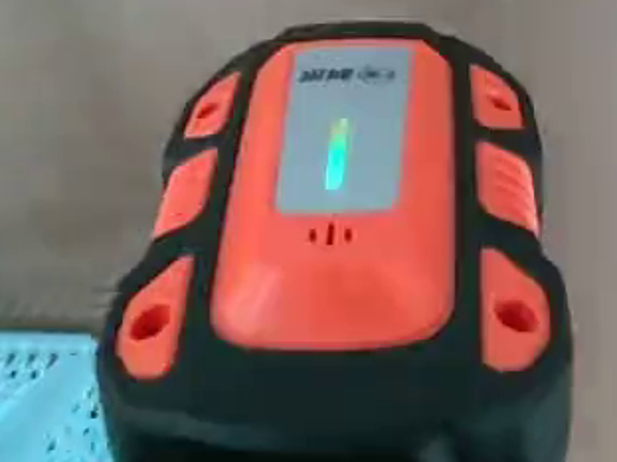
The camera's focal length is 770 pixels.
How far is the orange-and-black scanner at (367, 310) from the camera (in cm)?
11.0
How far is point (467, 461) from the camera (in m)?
0.095
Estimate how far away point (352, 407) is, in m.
0.094
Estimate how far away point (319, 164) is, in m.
0.125
